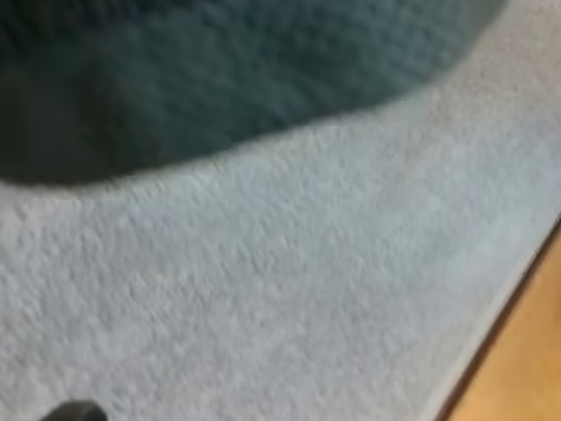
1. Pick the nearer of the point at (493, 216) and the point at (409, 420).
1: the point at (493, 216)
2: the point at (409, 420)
2
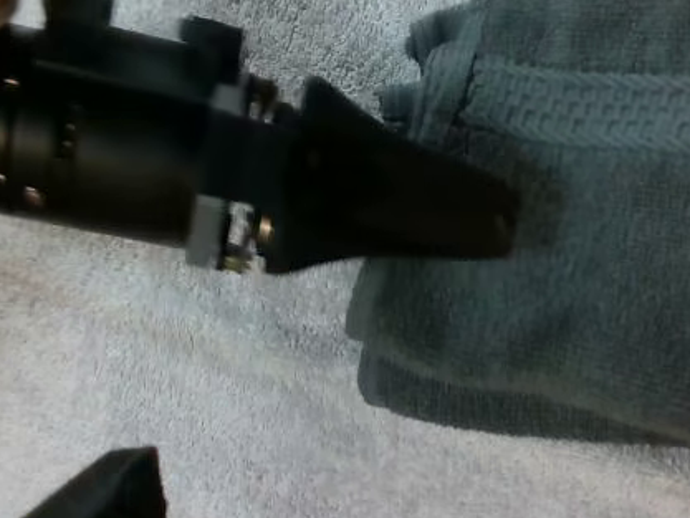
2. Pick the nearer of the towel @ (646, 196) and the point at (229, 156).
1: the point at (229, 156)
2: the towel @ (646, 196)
1
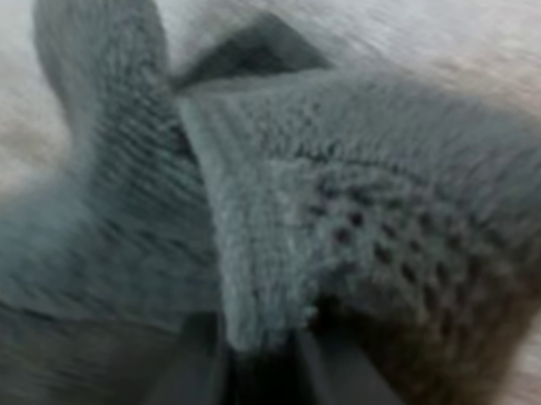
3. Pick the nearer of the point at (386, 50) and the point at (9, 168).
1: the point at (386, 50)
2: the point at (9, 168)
1
